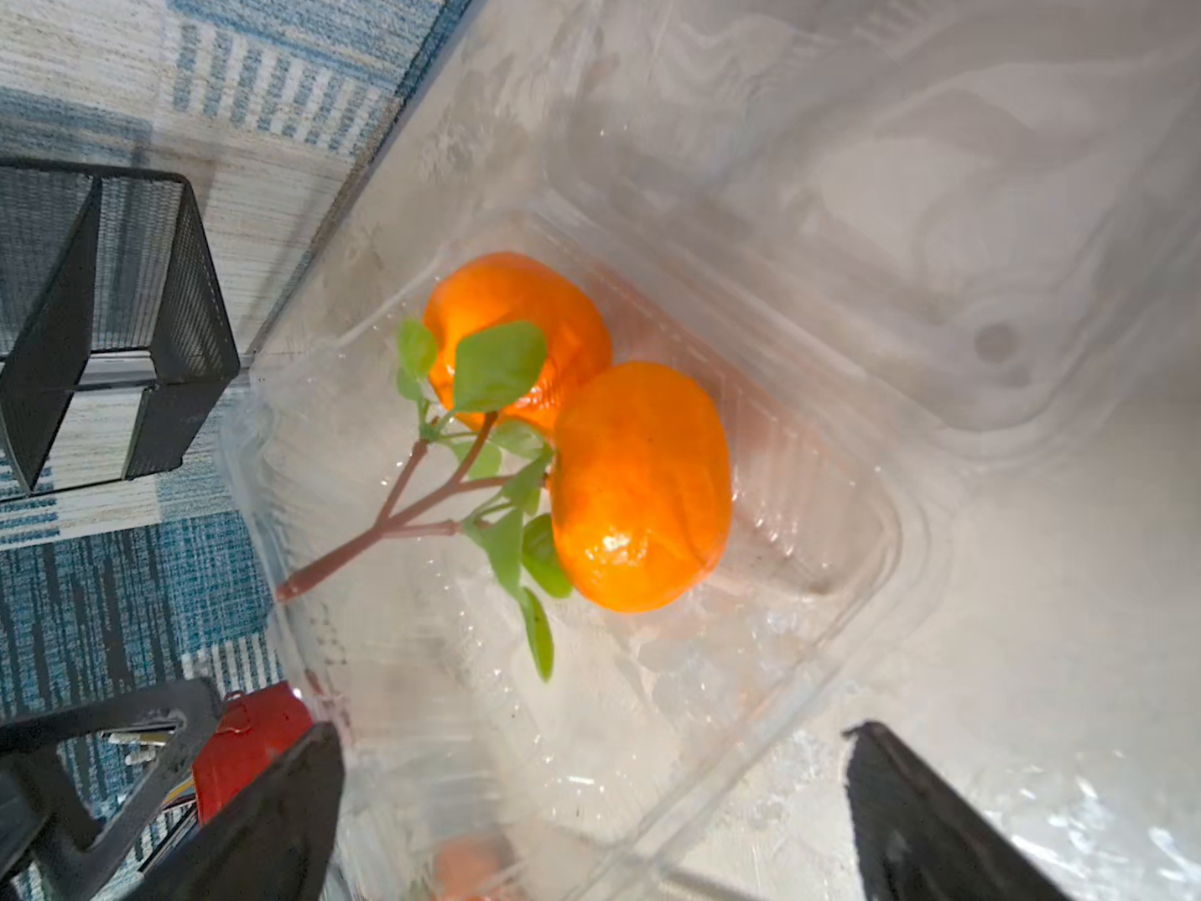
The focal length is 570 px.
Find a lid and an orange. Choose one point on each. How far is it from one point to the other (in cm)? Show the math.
Lid: at (949, 156), depth ≈ 13.0 cm
Orange: at (642, 495), depth ≈ 14.0 cm
Offset across the image ≈ 10.2 cm
Depth offset = 14.0 − 13.0 = 1.0 cm
Straight-line distance = √(offset across the image² + depth offset²) = √(10.2² + 1.0²) = 10.2 cm
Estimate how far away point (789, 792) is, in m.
0.18
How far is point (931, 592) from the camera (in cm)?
14.3
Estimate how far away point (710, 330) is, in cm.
18.3
